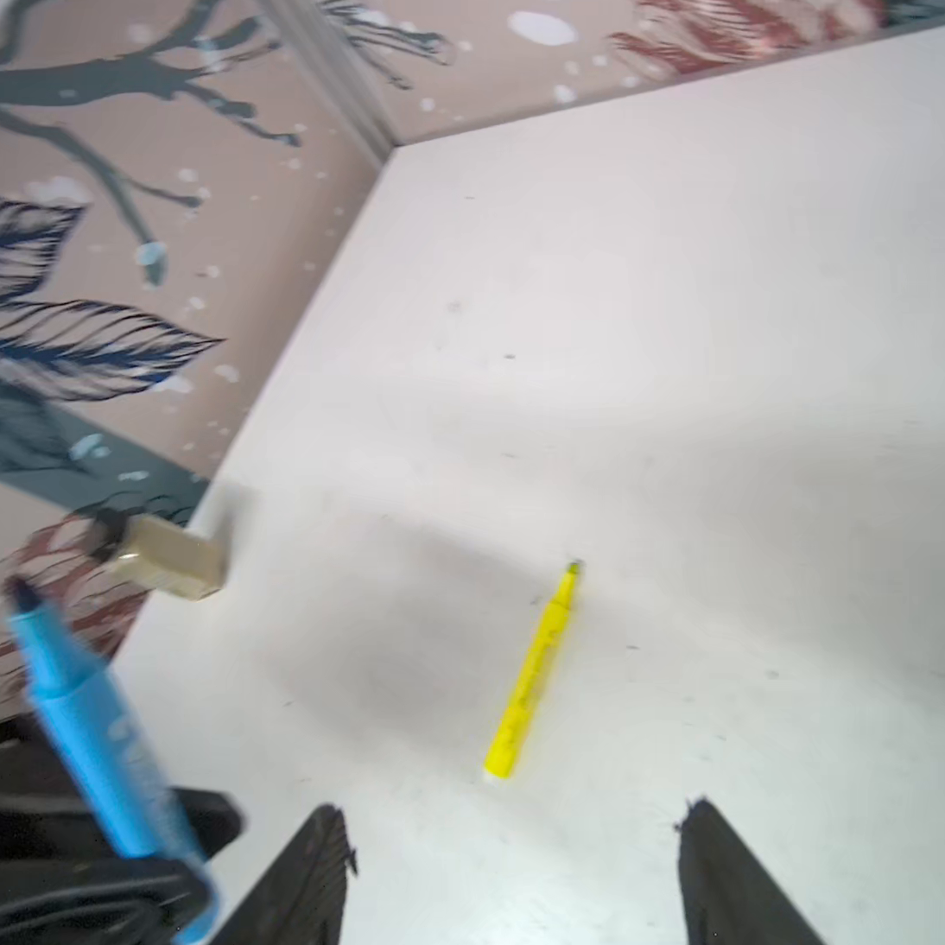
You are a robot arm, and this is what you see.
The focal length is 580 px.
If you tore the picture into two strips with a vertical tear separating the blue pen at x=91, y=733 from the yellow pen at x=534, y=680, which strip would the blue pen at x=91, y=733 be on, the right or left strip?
left
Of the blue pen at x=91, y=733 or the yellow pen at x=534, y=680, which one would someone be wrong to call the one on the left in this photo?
the yellow pen
